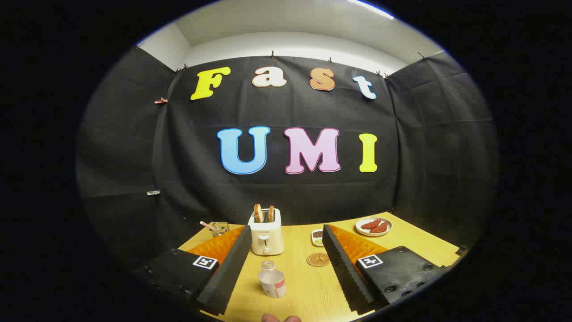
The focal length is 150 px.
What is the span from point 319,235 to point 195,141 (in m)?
0.90

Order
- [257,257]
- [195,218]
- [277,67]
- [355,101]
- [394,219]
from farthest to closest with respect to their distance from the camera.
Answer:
[355,101]
[277,67]
[195,218]
[394,219]
[257,257]

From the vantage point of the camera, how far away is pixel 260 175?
0.81m

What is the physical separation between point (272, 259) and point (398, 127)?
1.43 m

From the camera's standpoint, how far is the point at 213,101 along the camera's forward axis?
759 millimetres

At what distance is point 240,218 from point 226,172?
322 millimetres

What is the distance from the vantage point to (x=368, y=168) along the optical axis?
93.8cm

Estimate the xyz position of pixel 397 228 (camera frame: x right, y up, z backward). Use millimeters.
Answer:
(548, -365, -540)

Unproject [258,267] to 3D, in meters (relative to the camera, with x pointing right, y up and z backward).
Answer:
(-0.108, -0.389, -0.375)

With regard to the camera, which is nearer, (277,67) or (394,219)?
(394,219)

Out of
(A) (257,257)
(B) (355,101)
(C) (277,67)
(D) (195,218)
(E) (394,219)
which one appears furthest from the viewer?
(B) (355,101)

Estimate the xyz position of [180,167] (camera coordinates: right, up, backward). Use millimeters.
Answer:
(-675, -4, -715)

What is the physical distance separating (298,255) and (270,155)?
598mm

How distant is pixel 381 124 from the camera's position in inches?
38.56

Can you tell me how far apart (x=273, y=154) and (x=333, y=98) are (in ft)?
2.06

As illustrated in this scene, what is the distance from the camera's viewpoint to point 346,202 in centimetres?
90.0

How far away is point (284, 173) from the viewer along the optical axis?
82.8 cm

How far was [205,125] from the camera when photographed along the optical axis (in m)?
0.75

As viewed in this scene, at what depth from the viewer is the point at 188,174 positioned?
0.72 m

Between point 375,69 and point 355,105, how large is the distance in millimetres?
809

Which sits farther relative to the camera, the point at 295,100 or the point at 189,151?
the point at 295,100

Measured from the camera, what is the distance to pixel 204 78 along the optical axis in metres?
0.74
